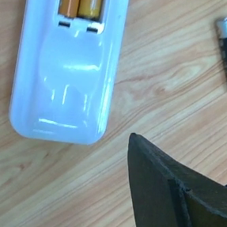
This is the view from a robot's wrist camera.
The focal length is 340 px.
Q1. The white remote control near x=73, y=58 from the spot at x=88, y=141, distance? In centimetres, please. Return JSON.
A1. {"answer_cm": 4.4}

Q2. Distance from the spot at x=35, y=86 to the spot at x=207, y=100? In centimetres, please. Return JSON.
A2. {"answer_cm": 10.2}

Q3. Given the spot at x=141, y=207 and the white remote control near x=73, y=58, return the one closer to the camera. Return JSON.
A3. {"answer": "spot at x=141, y=207"}

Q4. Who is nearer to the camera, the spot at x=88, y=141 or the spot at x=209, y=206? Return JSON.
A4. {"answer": "spot at x=209, y=206"}

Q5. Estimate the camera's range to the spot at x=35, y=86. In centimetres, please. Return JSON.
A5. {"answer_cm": 16.7}

